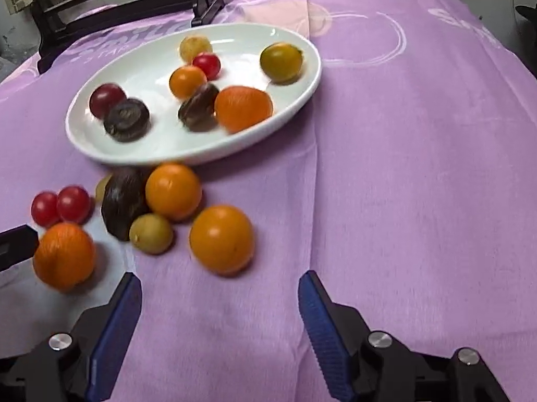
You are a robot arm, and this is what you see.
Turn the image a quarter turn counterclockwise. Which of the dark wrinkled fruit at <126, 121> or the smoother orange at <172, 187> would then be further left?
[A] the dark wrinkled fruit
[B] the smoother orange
[A]
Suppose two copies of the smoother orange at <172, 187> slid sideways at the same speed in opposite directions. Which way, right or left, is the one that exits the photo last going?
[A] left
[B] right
[B]
